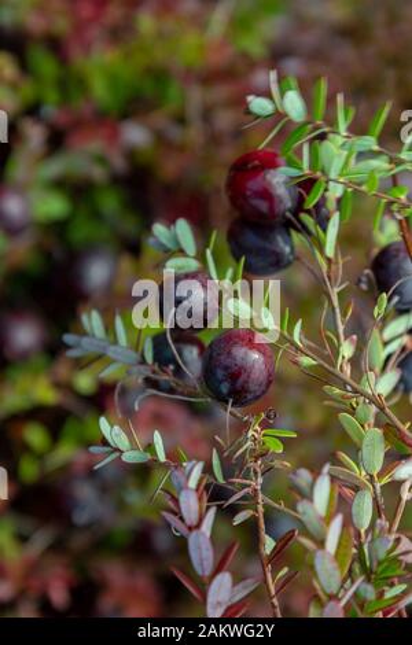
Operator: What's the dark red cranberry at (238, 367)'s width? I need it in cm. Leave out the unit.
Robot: 1.6
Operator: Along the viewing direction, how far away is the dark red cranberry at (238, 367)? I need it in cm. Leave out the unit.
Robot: 31.3
